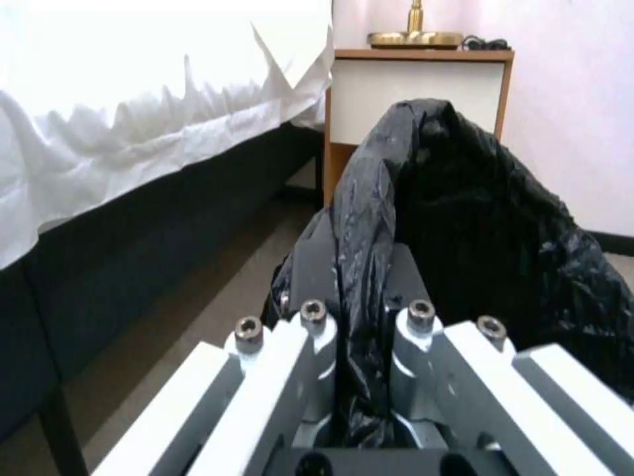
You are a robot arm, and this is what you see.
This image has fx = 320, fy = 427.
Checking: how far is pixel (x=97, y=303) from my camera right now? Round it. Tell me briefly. Judging by eye, pixel (x=97, y=303) is 0.38 metres from the camera.
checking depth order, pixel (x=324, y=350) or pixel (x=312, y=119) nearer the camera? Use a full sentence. Between pixel (x=324, y=350) and pixel (x=312, y=119), the one more in the foreground is pixel (x=324, y=350).
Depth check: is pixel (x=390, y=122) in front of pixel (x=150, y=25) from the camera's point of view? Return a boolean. true
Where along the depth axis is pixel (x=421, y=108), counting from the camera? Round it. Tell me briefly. The depth of pixel (x=421, y=108) is 0.15 metres.
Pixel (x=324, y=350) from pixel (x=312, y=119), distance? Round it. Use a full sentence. The segment joining pixel (x=324, y=350) and pixel (x=312, y=119) has a length of 0.80 metres.
